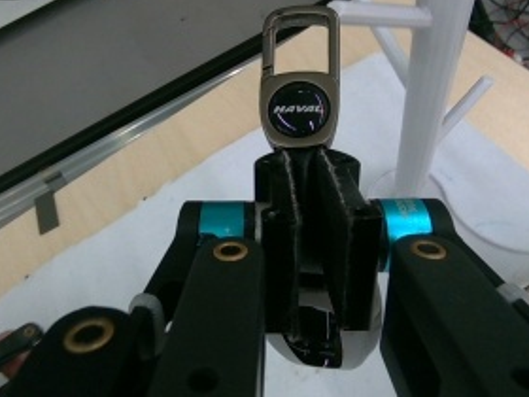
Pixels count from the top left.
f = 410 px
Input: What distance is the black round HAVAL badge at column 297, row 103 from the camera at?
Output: 11.1 centimeters
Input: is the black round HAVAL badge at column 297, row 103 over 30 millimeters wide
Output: no
